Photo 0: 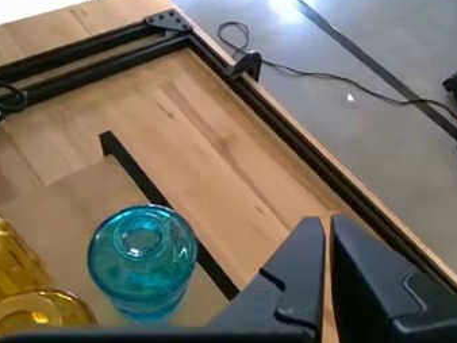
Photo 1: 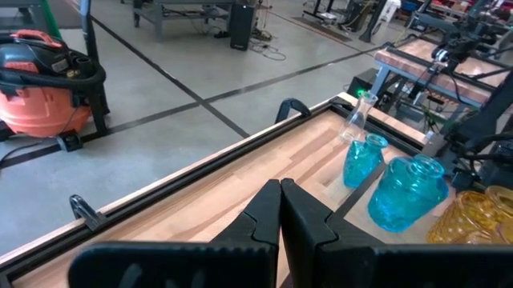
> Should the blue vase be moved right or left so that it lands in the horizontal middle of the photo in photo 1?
left
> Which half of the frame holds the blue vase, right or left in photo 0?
left
